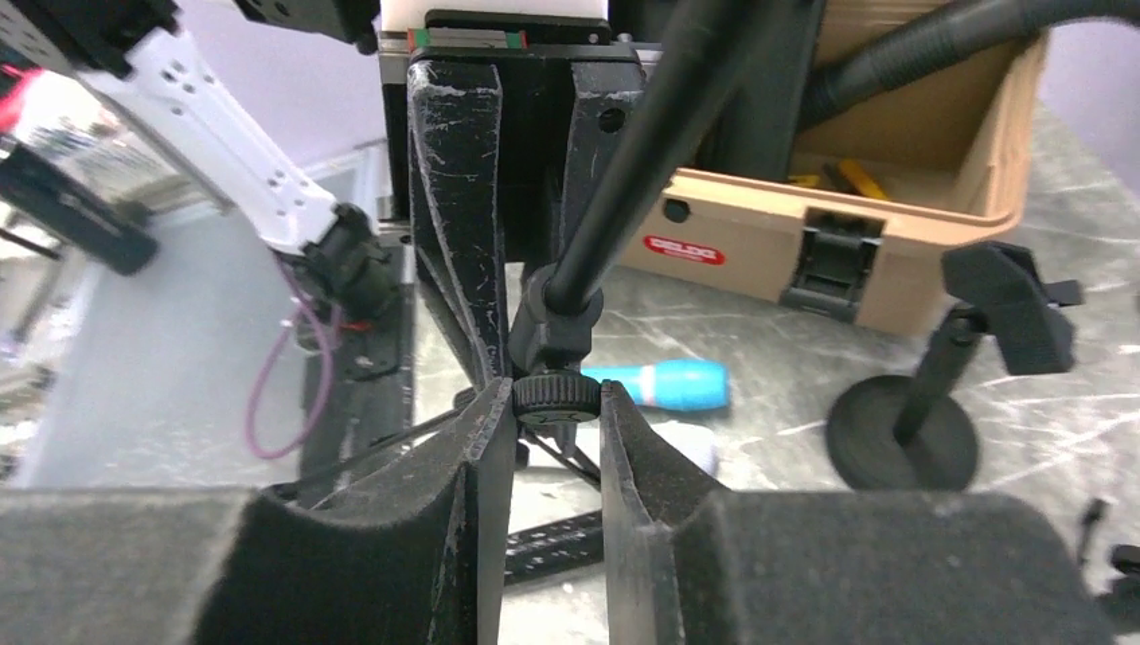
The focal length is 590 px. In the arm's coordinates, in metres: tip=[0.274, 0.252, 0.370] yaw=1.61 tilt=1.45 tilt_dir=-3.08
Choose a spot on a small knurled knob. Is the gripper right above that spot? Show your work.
Small knurled knob: pixel (554, 393)
Going straight down, the gripper lands at: (558, 393)
Error right in the picture ≈ 0.002 m
Error up in the picture ≈ -0.006 m
Picture right, in the arm's axes = (cos(yaw), sin(yaw)) = (cos(1.61), sin(1.61)) = (-0.039, 0.999)
Picture up, in the arm's axes = (-sin(yaw), cos(yaw)) = (-0.999, -0.039)
Move = error right × picture right + error up × picture up = 0.002 × (-0.039, 0.999) + (-0.006) × (-0.999, -0.039) = (0.006, 0.002) m
Target = tip + move = (0.274, 0.252) + (0.006, 0.002) = (0.280, 0.254) m
Distance to move = √(0.006² + 0.002²) = 0.006 m
Lined up (within 0.02 m)? 0.006 < 0.02, so yes
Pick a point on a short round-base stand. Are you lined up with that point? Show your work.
Short round-base stand: pixel (902, 430)
Going straight down, the gripper lands at: (558, 393)
Error right in the picture ≈ 0.181 m
Error up in the picture ≈ 0.102 m, after correcting for the viewing angle (in raw pixels, the point is below the landing spot)
Picture right, in the arm's axes = (cos(yaw), sin(yaw)) = (cos(1.61), sin(1.61)) = (-0.039, 0.999)
Picture up, in the arm's axes = (-sin(yaw), cos(yaw)) = (-0.999, -0.039)
Move = error right × picture right + error up × picture up = 0.181 × (-0.039, 0.999) + 0.102 × (-0.999, -0.039) = (-0.109, 0.177) m
Target = tip + move = (0.274, 0.252) + (-0.109, 0.177) = (0.165, 0.429) m
Distance to move = √((-0.109)² + 0.177²) = 0.208 m
Lined up (within 0.02 m)? 0.208 ≥ 0.02, so no
